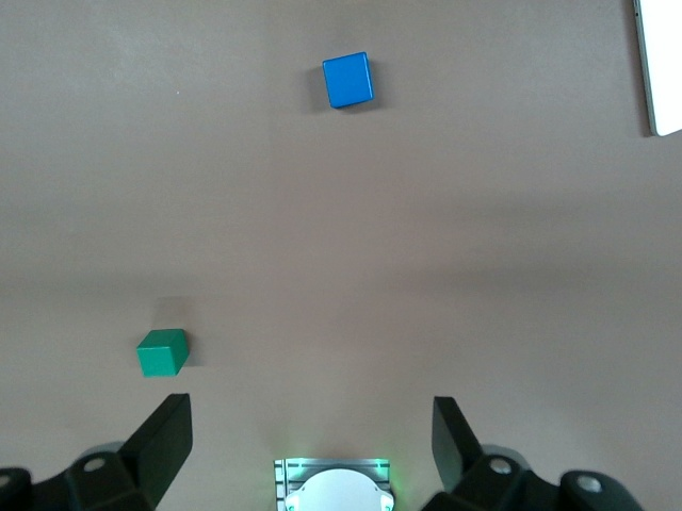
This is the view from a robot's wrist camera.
To carry the green cube near (x=162, y=351) over to the blue block near (x=346, y=73), should the arm head toward the left side of the frame?
Answer:
no
From the camera's view, would pushing the green cube near (x=162, y=351) on its left side make it slide toward the blue block near (x=346, y=73)?
Answer:
yes
